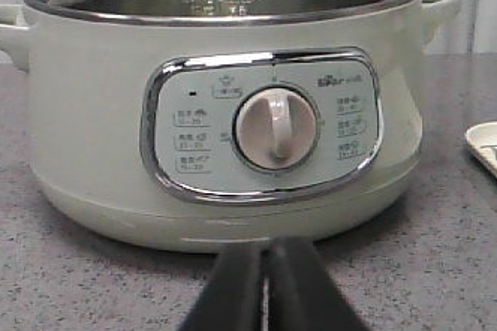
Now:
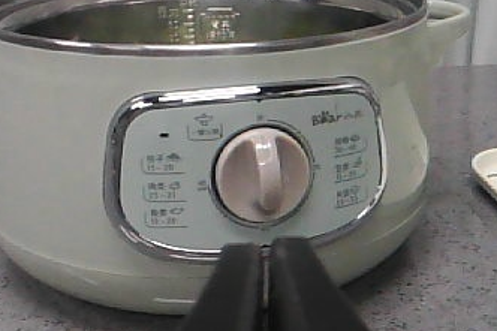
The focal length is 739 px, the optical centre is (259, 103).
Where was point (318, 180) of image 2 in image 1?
[323, 134]
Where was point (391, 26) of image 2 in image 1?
[387, 4]
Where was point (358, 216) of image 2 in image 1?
[358, 167]
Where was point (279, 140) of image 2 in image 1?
[290, 98]
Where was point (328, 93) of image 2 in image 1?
[332, 60]
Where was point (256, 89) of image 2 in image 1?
[270, 55]
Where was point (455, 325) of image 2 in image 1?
[443, 265]
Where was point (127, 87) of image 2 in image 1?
[161, 53]
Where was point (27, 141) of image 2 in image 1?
[74, 101]
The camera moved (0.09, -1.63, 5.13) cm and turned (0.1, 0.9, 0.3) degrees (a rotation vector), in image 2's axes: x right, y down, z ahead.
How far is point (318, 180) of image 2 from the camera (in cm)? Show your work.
Same point in image 1: (323, 134)
Lens distortion: small
Without the rotation = (323, 134) rotated by (-0.1, -0.9, -0.3) degrees = (311, 135)
Shift in y = 135 - 180 = -45 px
Pixels from centre = 135 - 103 = 32 px
Depth = (focal length × move down - pixels from centre × move ahead) / shift = (739 × (-1.63) - 32 × 5.13) / (-45) = (-1204.57 - 164.16) / (-45) = -1368.73 / (-45) = 30.4 cm
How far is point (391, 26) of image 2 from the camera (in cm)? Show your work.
Same point in image 1: (387, 4)
Lens distortion: small
Without the rotation = (387, 4) rotated by (-0.1, -0.9, -0.3) degrees = (375, 5)
Shift in y = 5 - 26 = -21 px
Pixels from centre = 5 - 103 = -98 px
Depth = (focal length × move down - pixels from centre × move ahead) / shift = (739 × (-1.63) - (-98) × 5.13) / (-21) = (-1204.57 - (-502.74)) / (-21) = -701.83 / (-21) = 33.4 cm
